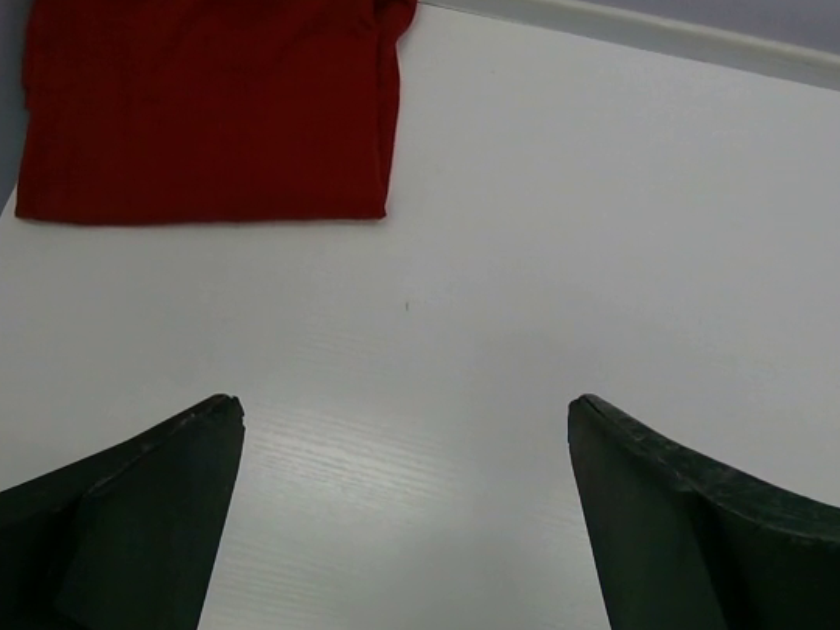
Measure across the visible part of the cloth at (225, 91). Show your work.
Physical span ~ 24.8 cm
Edges: (27, 91), (399, 91)
Span in pixels = 399 - 27 = 372 px
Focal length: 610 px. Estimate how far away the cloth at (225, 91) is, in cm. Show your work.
Depth = focal length * physical span / span in pixels = 610 * 24.8 / 372 = 40.7 cm
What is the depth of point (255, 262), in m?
0.40
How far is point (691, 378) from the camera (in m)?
0.38
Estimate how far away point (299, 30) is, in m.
0.41
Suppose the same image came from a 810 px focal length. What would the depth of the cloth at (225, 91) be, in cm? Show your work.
Depth = focal length * physical span / span in pixels = 810 * 24.8 / 372 = 54.0 cm
